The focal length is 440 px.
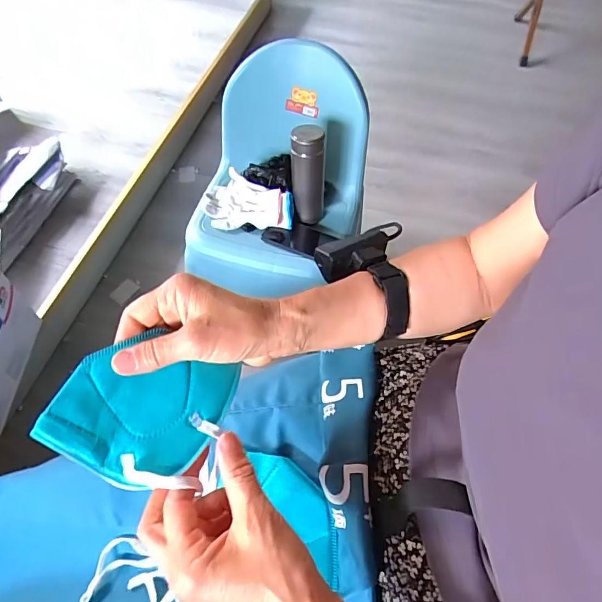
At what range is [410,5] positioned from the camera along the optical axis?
2.032m

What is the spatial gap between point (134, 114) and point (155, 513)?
1.254 meters

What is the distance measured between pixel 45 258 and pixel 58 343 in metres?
0.196

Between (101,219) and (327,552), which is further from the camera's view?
(101,219)

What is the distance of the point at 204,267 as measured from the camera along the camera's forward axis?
33.26 inches

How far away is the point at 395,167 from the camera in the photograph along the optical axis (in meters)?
1.387

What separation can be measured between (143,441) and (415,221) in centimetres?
117.7

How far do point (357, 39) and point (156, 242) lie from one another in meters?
1.243

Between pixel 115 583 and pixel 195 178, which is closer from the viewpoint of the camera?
pixel 115 583

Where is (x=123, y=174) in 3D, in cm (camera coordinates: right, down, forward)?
(-49.8, -35.6, 122.2)

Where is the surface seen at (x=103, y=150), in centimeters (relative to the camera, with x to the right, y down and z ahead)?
(-52.9, -40.4, 116.5)

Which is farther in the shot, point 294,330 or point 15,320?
point 15,320

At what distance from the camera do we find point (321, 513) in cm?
38.7

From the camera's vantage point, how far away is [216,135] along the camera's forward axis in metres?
1.313

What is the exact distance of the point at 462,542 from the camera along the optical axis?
30.5cm

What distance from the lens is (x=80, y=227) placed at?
1.053 m

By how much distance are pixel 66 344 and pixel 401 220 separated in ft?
3.176

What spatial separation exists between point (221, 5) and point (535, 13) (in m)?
1.270

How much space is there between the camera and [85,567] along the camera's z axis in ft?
1.375

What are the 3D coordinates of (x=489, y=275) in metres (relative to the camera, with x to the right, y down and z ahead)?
(0.158, -0.022, 0.364)

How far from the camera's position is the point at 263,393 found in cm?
46.5

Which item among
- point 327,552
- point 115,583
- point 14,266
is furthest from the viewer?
point 14,266

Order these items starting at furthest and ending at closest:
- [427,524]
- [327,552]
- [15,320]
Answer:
[15,320], [327,552], [427,524]
